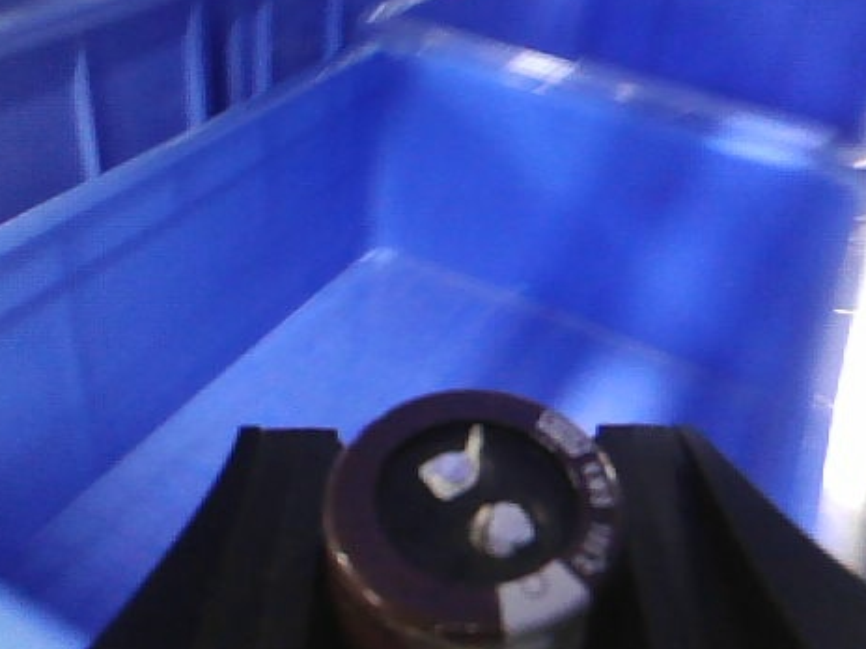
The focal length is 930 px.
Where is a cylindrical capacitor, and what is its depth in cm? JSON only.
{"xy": [471, 508], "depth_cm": 9.4}
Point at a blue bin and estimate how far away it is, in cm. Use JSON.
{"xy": [745, 21], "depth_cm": 89.9}
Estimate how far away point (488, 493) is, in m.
0.095
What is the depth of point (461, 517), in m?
0.092
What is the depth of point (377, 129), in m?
0.587
